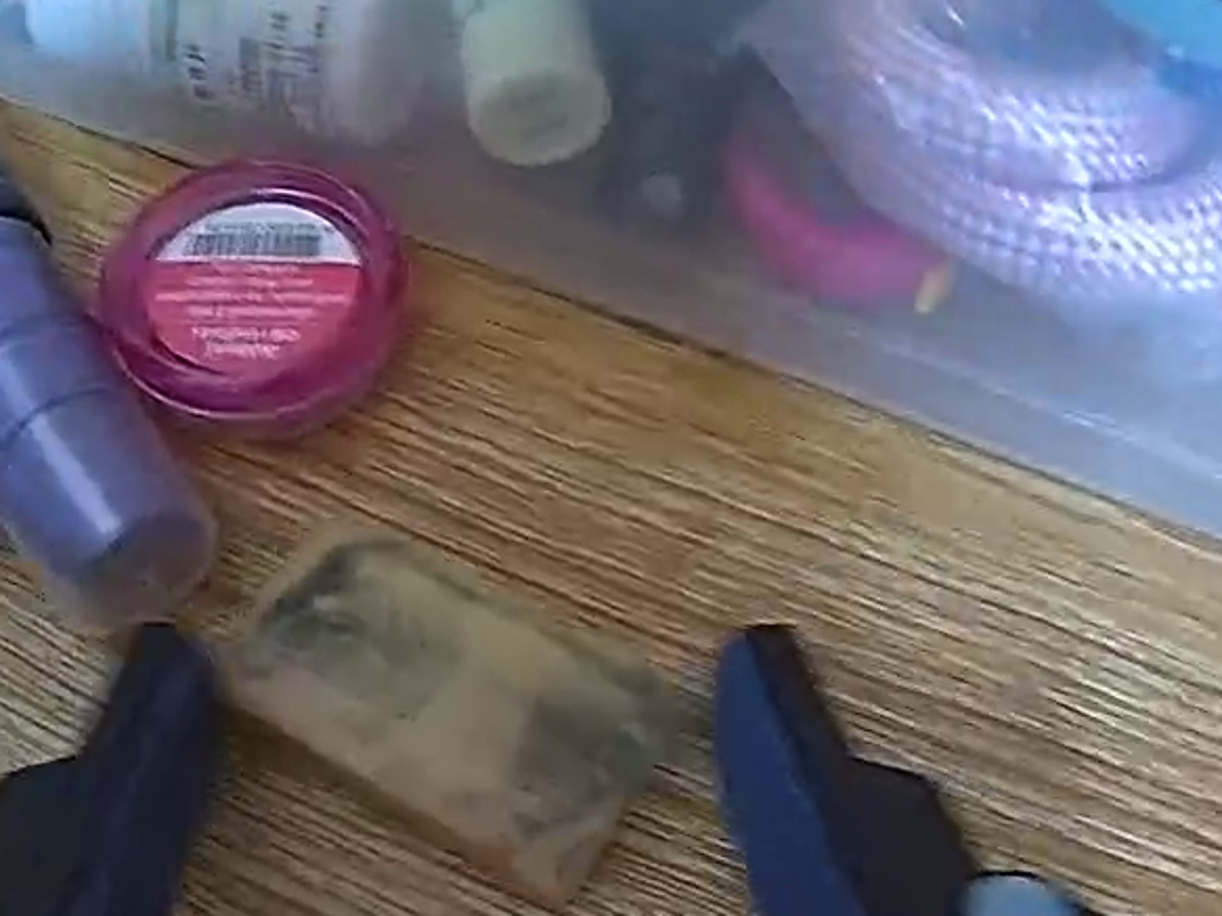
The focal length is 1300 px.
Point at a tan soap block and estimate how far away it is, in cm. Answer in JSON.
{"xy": [495, 726], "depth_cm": 11.7}
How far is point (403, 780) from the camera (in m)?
0.115
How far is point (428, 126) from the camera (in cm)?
14.4
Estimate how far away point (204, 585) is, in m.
0.137
